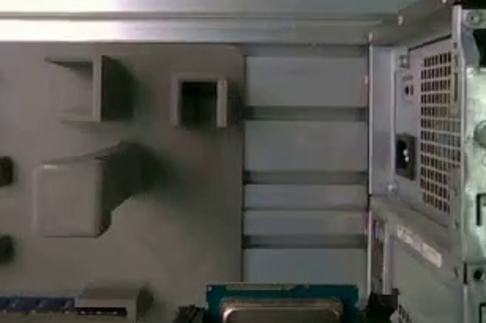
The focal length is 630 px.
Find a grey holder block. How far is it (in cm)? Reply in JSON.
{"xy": [79, 191], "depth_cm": 24.3}
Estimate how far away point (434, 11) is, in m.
0.250
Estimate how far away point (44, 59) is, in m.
0.350
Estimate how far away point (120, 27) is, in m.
0.392
